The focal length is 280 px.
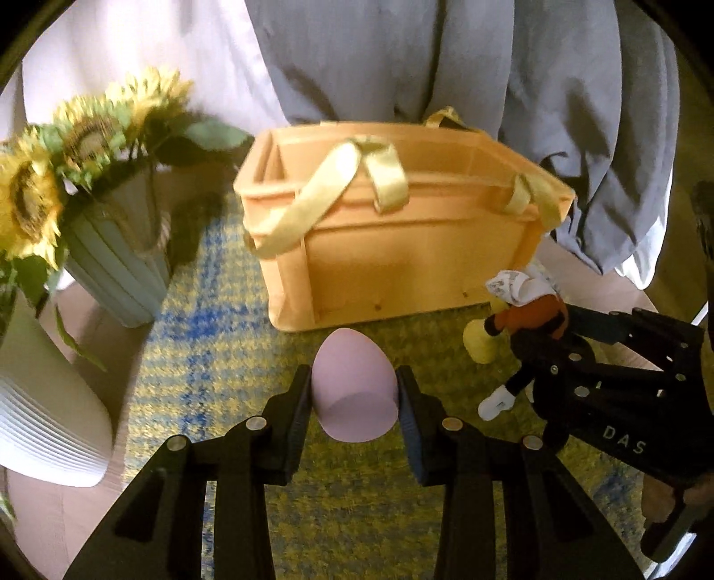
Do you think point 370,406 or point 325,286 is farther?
point 325,286

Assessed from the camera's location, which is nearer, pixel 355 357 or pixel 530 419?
pixel 355 357

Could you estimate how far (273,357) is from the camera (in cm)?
22.9

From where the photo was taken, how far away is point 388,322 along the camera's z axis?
255 mm

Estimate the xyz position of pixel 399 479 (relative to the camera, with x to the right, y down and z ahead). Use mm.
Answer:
(32, 124, 161)

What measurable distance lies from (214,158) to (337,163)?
9.40 inches

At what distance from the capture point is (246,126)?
0.931 feet

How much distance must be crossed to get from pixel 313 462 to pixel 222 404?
0.088 meters

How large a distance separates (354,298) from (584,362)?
0.621ft

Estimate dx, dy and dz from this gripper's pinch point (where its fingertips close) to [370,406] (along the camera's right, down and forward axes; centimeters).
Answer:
(0.6, 0.4, -3.5)

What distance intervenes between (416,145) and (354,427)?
323mm

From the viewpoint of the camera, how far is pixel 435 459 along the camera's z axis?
64 millimetres

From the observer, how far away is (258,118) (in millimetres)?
288

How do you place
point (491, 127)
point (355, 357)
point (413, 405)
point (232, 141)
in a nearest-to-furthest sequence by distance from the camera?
point (413, 405)
point (355, 357)
point (232, 141)
point (491, 127)

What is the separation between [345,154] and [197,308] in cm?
22.7

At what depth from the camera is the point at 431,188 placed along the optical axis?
0.160 meters

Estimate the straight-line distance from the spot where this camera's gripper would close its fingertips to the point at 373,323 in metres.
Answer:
0.126

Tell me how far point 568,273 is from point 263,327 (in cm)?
43.5

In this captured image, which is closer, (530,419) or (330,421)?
(330,421)

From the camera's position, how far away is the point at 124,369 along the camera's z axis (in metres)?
0.212

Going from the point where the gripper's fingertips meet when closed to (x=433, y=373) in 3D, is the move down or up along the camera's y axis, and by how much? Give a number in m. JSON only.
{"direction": "down", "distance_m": 0.025}

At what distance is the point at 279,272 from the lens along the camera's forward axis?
20.7cm

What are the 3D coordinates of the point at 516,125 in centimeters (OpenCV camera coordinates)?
(27.3, -29.8, 32.6)

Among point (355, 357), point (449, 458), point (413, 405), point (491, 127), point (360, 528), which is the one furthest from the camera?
point (491, 127)

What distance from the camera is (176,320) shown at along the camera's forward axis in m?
0.247

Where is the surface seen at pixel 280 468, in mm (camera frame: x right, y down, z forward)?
(-19, 44, 61)

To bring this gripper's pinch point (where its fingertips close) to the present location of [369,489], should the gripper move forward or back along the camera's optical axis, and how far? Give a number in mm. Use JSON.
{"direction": "forward", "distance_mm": 26}
